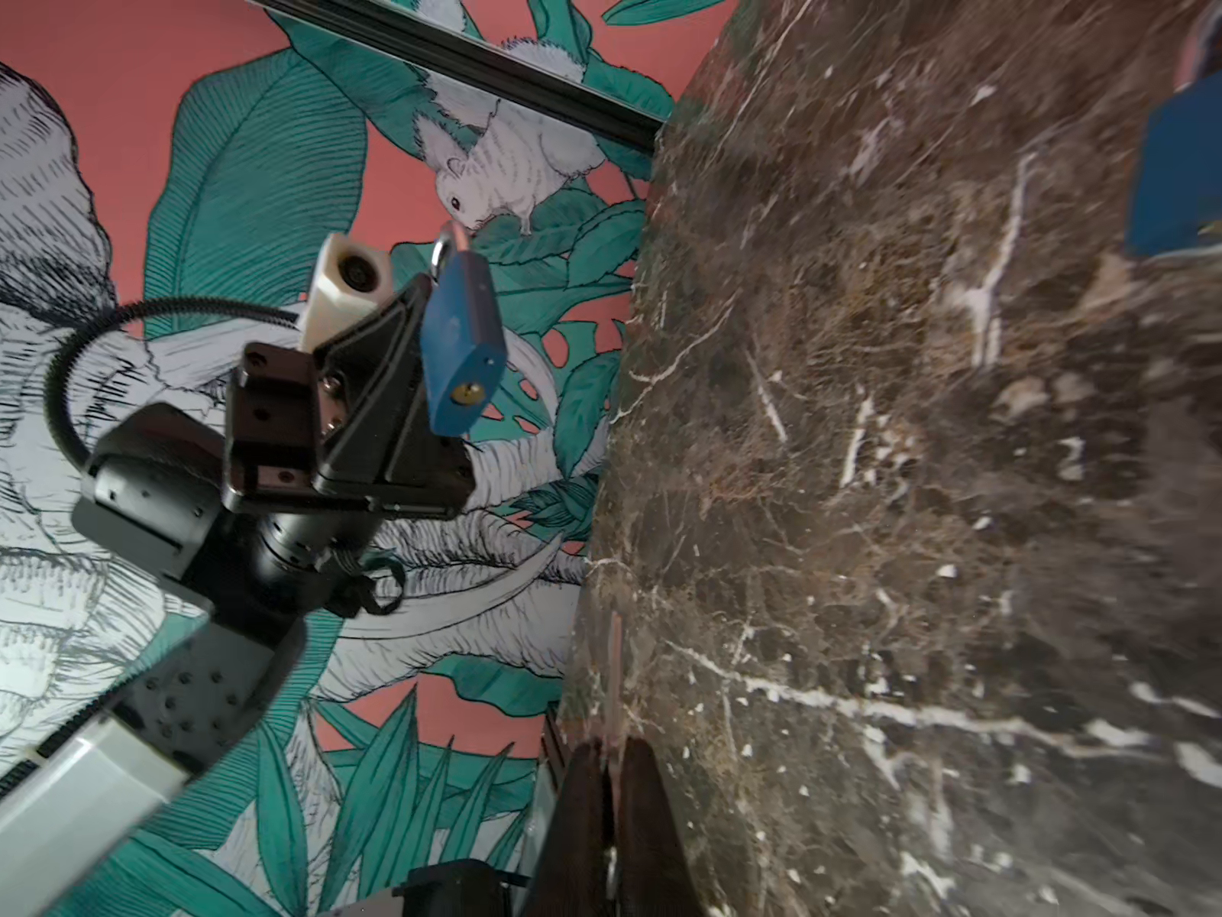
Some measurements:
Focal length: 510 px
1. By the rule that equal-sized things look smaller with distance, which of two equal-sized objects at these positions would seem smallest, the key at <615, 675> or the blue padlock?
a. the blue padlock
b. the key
b
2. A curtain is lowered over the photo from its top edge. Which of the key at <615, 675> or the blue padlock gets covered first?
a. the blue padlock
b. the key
a
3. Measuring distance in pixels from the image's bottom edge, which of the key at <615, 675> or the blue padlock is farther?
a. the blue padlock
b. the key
a
